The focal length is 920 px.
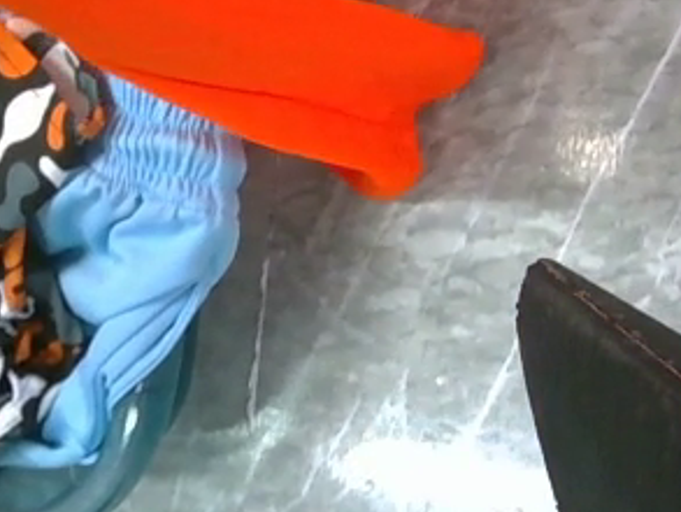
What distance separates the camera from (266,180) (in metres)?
0.453

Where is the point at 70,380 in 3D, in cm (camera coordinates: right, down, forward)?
(-12.4, 5.6, 41.7)

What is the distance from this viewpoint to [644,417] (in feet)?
0.330

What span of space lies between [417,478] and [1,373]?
0.196 metres

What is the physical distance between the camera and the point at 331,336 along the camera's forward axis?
436mm

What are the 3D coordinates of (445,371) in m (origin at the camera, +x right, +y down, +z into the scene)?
(0.045, 0.050, 0.413)

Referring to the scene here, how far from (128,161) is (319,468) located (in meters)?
0.174

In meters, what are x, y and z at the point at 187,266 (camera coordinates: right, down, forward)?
(-0.061, 0.004, 0.358)

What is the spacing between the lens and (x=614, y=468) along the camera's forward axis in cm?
11.0

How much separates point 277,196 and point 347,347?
8.1cm

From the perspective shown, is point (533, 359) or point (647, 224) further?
point (647, 224)

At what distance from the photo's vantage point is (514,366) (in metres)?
0.399

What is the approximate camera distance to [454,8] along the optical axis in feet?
1.351

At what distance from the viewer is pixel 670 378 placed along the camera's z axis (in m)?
0.097

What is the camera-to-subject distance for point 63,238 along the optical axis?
40.4cm

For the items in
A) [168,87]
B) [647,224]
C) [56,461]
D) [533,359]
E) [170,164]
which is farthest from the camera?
[56,461]

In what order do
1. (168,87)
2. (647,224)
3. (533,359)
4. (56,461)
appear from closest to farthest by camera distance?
1. (533,359)
2. (168,87)
3. (647,224)
4. (56,461)

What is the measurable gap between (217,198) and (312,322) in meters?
0.108

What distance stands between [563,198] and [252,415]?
182 millimetres

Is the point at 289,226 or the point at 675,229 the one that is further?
the point at 289,226

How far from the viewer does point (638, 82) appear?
37.8cm

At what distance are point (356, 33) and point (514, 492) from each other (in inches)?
8.22

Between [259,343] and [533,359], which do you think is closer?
[533,359]
